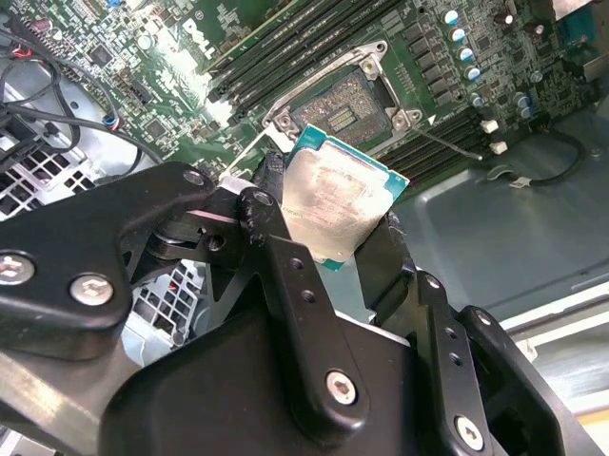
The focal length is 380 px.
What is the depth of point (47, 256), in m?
0.061
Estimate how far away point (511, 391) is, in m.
0.092
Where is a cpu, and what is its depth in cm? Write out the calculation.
Position in the image: (339, 204)
Edges: (286, 169), (374, 228)
Size in pixels = √((374 − 286)² + (228 − 169)²) = 106 px
Real size ≈ 4.2 cm
Depth = focal length × real size / size in pixels = 380 × 4.2 / 106 = 15.1 cm
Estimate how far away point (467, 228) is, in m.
0.264
